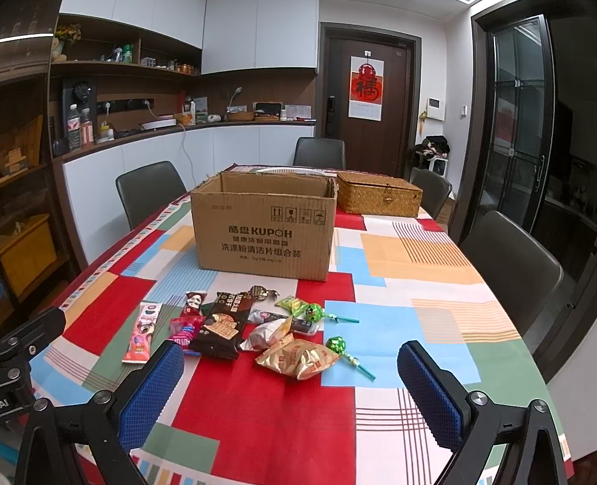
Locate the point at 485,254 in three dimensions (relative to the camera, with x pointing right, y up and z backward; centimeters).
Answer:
(51.4, -2.1, -57.7)

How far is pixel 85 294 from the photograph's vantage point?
0.349m

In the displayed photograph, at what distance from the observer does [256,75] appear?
6.689ft

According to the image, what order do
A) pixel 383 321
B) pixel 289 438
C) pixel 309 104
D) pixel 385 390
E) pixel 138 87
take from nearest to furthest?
1. pixel 289 438
2. pixel 385 390
3. pixel 383 321
4. pixel 138 87
5. pixel 309 104

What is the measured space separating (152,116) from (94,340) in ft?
6.721

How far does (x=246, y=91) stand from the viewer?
2.114 metres

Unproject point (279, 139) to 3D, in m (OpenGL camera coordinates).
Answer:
(-0.149, 0.861, -2.051)

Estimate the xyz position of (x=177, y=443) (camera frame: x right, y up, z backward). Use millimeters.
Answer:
(-117, -192, -173)

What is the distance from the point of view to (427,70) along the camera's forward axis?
1.840m

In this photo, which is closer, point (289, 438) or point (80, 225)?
point (289, 438)

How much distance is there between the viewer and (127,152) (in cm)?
107.2

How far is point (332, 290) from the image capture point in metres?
0.412

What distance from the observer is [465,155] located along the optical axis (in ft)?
5.434

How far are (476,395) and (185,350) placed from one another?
290 mm

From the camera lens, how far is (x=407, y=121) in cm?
220.6

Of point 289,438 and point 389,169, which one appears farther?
point 389,169

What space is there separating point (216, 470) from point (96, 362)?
0.217m

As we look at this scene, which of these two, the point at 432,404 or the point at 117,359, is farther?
the point at 117,359

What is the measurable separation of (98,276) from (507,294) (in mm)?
905

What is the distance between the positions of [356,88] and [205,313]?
255.0 cm

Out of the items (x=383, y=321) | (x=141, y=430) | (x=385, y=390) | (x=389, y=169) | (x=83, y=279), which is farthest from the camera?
(x=389, y=169)

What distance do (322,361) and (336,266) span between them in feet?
0.798

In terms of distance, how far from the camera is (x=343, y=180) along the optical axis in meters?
0.736
